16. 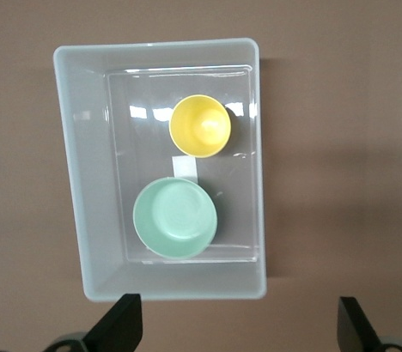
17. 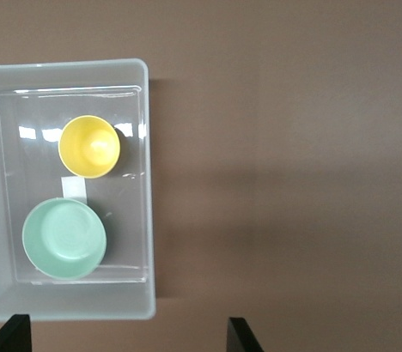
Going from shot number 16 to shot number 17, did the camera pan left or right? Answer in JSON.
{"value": "right"}

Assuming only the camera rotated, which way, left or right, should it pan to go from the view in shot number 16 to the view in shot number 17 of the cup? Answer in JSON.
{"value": "right"}

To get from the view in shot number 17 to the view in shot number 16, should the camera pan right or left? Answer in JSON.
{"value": "left"}

